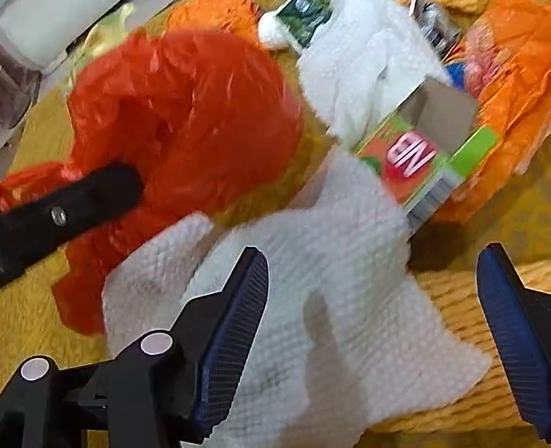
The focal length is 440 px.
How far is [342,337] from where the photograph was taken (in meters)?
0.147

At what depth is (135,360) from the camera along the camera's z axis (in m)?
0.080

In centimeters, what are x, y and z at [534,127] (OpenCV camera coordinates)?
(10.6, -3.8, 15.6)

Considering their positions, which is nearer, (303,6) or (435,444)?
(435,444)

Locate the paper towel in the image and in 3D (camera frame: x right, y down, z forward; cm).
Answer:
(314, 310), at (1.2, 2.9, 14.9)

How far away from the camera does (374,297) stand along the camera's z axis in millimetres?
146

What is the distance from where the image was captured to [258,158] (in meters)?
0.178

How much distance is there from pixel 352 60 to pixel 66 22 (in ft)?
2.161

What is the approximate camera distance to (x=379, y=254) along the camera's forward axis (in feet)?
0.470

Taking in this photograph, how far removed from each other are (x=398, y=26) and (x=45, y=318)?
330 mm

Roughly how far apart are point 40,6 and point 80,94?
634 mm

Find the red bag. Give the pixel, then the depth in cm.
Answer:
[186, 124], 15.8 cm

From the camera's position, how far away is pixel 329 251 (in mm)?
148

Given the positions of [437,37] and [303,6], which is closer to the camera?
[437,37]

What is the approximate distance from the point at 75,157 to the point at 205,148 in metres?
0.054

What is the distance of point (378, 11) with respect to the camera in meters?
0.208

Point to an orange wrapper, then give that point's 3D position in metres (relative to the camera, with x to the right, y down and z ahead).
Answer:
[520,82], at (0.106, -0.060, 0.164)

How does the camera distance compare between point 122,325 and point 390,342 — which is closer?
point 390,342

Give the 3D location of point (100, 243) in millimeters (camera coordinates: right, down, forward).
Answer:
(-72, 10, 171)

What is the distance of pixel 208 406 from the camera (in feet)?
0.253
